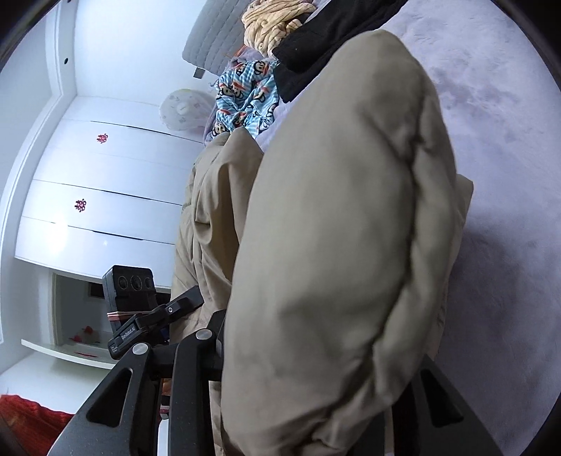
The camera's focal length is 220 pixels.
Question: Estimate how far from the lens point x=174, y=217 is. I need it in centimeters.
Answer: around 184.8 cm

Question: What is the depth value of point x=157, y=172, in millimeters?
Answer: around 1825 mm

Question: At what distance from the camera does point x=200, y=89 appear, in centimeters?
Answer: around 172.9 cm

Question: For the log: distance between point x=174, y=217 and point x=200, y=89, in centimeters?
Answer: around 133.4 cm

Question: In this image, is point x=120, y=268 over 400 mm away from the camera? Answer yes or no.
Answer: no

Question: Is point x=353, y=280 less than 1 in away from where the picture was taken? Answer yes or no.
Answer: no

